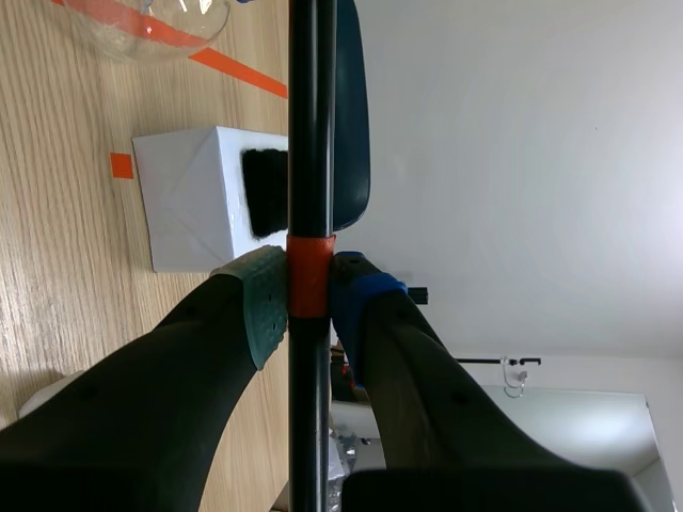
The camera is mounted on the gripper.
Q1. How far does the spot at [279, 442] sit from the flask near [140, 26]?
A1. A straight line from the flask near [140, 26] to the spot at [279, 442] would be 49.4 centimetres long.

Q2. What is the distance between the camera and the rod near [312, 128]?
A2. The estimated depth of the rod near [312, 128] from the camera is 11.0 centimetres.

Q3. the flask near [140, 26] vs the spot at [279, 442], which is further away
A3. As for the flask near [140, 26] and the spot at [279, 442], the farther away is the spot at [279, 442].

